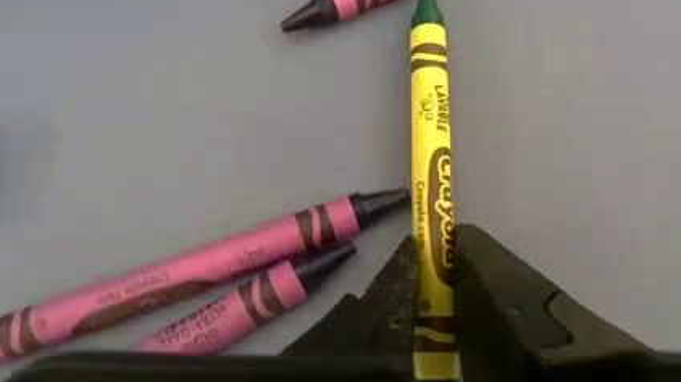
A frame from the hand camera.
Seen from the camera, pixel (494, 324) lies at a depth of 6.7 cm.
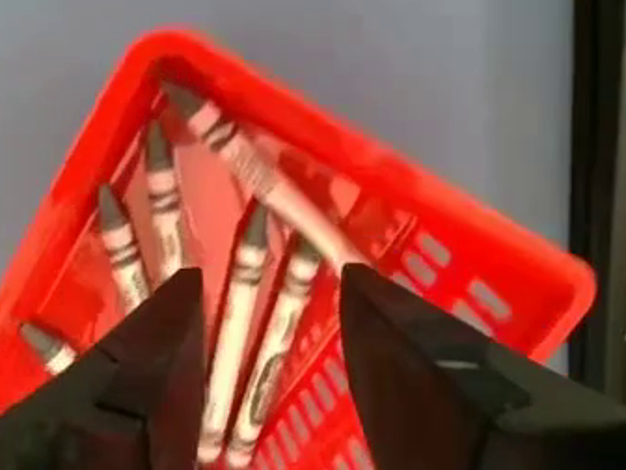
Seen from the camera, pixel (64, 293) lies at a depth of 17.0 cm.
